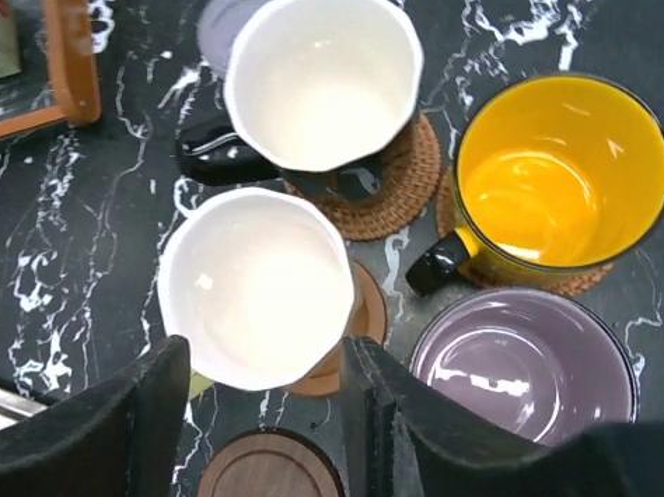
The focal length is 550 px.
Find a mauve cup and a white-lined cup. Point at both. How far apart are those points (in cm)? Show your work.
Mauve cup: pixel (527, 363), depth ≈ 29.9 cm
White-lined cup: pixel (254, 287), depth ≈ 23.2 cm
Difference in the image plane ≈ 15.0 cm
Depth difference = 29.9 − 23.2 = 6.7 cm
Distance = √(difference in the image plane² + depth difference²) = √(15.0² + 6.7²) = 16.4 cm
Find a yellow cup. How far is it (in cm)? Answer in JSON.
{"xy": [559, 179], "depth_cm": 30.4}
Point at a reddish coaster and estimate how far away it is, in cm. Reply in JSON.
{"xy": [366, 317], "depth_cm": 32.6}
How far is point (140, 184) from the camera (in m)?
0.376
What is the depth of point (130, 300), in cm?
36.6
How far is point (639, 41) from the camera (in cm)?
31.9
